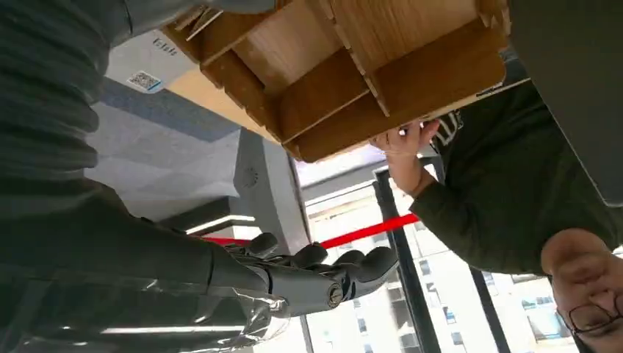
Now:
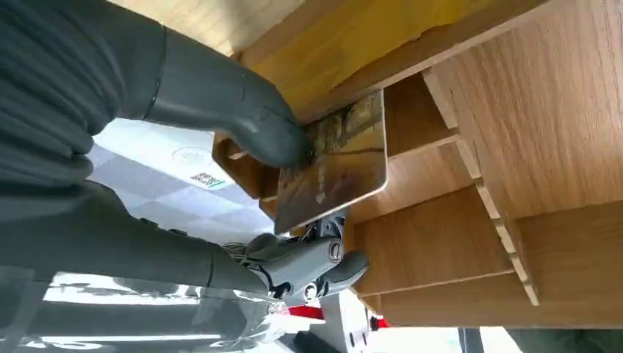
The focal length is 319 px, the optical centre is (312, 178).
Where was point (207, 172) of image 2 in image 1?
[146, 71]
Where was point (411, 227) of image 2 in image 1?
[309, 81]
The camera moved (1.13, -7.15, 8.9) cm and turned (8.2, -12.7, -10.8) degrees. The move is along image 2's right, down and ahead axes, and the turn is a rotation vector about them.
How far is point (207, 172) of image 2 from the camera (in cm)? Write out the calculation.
Same point in image 1: (146, 71)
Lens distortion: small
With the camera's turn undone = (146, 71) rotated by (-8.2, 12.7, 10.8) degrees = (248, 106)
Shift in y = 106 − 172 = -66 px
Pixels from centre = 106 − 178 = -72 px
Depth = (focal length × move down − pixels from centre × move ahead) ÷ shift = (319 × (-7.15) − (-72) × 8.9) ÷ (-66) = (-2280.85 − (-640.8)) ÷ (-66) = -1640.05 ÷ (-66) = 24.8 cm
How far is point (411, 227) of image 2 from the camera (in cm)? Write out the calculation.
Same point in image 1: (309, 81)
Lens distortion: small
With the camera's turn undone = (309, 81) rotated by (-8.2, 12.7, 10.8) degrees = (393, 135)
Shift in y = 135 − 227 = -92 px
Pixels from centre = 135 − 178 = -43 px
Depth = (focal length × move down − pixels from centre × move ahead) ÷ shift = (319 × (-7.15) − (-43) × 8.9) ÷ (-92) = (-2280.85 − (-382.7)) ÷ (-92) = -1898.15 ÷ (-92) = 20.6 cm
